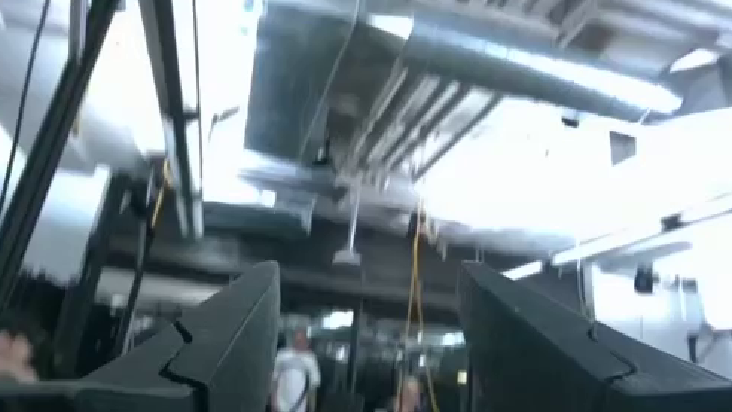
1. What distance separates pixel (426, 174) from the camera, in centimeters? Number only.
399.9
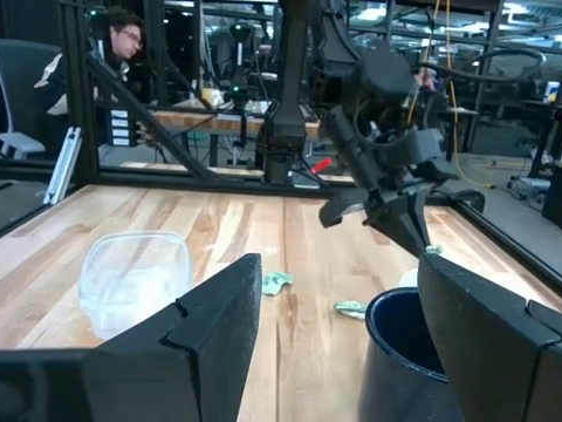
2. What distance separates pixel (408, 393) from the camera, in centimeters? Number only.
17.7
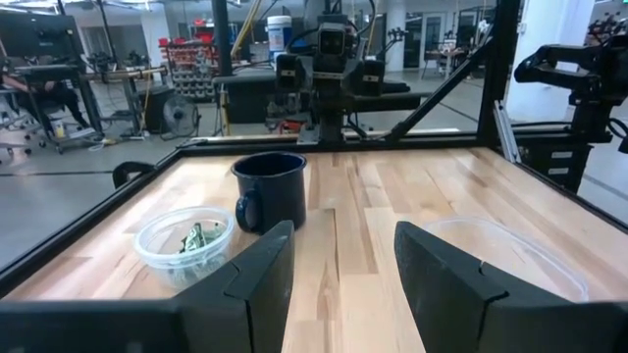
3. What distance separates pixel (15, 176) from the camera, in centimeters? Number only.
265.4
